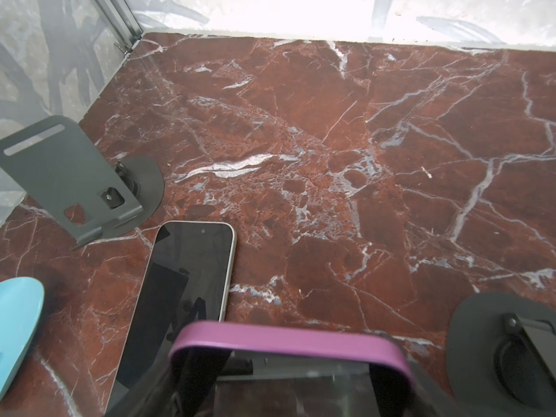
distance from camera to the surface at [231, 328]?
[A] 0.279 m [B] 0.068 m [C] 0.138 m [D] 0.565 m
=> B
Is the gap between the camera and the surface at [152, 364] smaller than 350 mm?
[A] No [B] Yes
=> B
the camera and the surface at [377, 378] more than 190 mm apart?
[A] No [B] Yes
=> A
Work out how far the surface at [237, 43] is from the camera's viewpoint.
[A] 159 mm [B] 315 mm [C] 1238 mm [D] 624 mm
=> B
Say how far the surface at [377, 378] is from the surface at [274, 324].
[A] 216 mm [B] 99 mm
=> B
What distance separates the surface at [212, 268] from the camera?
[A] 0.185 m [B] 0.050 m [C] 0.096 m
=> A
